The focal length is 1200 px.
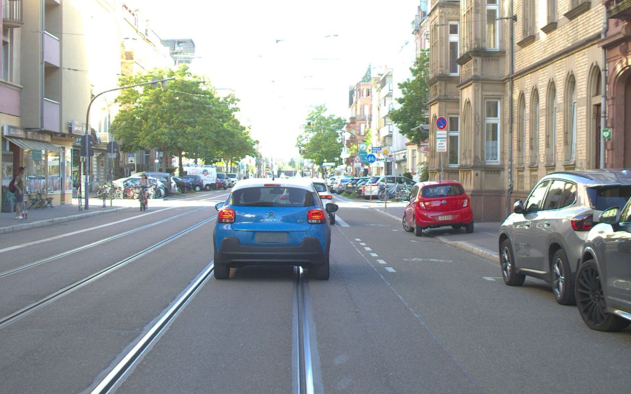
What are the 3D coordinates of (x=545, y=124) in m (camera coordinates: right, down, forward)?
(6.68, -2.07, 34.87)

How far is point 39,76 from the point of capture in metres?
48.4

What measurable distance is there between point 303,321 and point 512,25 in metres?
27.5

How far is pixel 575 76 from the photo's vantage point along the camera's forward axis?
30.4 meters

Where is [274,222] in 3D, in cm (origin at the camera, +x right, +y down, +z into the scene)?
(-57, 35, 1673)

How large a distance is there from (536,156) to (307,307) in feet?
75.0

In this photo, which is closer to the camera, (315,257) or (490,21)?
(315,257)

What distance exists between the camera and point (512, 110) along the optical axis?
38693 millimetres

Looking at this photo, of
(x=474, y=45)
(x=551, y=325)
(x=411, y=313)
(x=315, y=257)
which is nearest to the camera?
(x=551, y=325)

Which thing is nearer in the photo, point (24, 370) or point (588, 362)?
point (24, 370)

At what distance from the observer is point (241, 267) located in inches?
680

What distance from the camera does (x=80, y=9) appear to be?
54.7 meters

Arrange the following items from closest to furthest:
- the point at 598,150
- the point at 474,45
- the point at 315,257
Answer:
the point at 315,257 < the point at 598,150 < the point at 474,45

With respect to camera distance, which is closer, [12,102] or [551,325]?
[551,325]

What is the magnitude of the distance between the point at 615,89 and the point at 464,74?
22314mm

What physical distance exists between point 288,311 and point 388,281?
4410 millimetres

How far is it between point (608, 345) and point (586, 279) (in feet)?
4.05

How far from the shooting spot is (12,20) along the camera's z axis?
4551 cm

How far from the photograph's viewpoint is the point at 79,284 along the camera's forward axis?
55.0ft

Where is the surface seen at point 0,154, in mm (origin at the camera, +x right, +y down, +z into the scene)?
(-11696, -1582, 44575)

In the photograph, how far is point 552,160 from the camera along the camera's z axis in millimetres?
33291

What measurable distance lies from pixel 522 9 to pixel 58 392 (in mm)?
31248

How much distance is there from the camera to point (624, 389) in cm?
879
